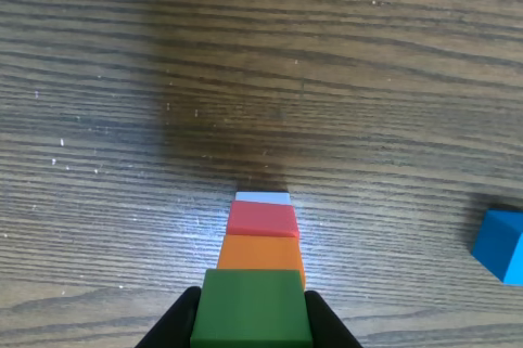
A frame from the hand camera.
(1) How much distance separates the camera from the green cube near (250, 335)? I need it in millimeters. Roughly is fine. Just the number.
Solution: 76
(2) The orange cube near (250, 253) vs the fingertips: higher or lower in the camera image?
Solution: higher
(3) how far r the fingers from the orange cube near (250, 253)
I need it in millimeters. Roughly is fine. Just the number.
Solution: 17
